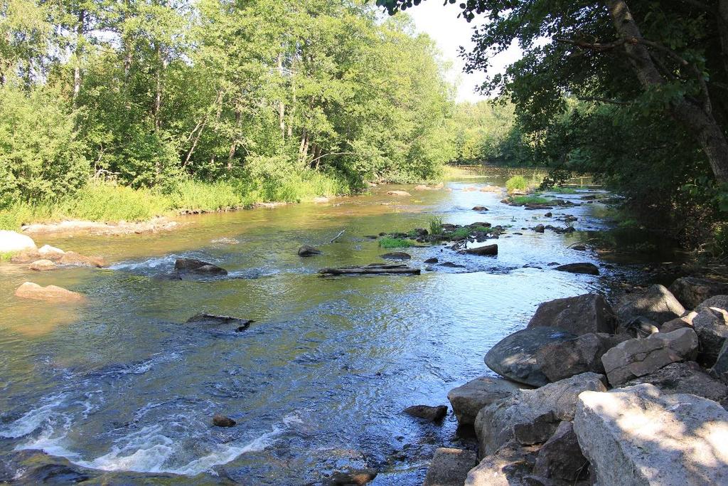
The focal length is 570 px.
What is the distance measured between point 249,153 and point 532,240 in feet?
60.1

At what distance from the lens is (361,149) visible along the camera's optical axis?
3906 centimetres

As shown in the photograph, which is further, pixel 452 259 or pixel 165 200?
pixel 165 200

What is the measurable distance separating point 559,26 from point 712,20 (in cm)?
296

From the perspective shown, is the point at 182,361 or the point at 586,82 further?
the point at 586,82

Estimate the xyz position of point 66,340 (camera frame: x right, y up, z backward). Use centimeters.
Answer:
(-526, -172, -1004)

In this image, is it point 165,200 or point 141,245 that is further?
point 165,200

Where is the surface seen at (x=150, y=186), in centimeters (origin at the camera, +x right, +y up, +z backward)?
(-1065, 280, -2830)

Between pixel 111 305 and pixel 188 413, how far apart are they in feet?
20.2

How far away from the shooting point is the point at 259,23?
3105 centimetres

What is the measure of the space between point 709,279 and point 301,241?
13.1 metres

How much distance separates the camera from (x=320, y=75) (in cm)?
3728

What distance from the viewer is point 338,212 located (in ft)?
99.9

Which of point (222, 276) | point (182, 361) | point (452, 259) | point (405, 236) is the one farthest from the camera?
point (405, 236)

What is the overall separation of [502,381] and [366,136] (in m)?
33.9

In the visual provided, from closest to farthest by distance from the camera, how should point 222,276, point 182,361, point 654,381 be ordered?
point 654,381 < point 182,361 < point 222,276

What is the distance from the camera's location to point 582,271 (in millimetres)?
16016

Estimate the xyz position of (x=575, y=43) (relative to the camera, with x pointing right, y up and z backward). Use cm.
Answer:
(297, 280, -796)

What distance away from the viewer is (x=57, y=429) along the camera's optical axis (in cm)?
682

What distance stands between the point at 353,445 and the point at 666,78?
765 centimetres

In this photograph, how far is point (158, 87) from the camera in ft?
94.8

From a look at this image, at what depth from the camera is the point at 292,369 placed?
8789mm

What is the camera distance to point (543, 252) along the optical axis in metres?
19.5
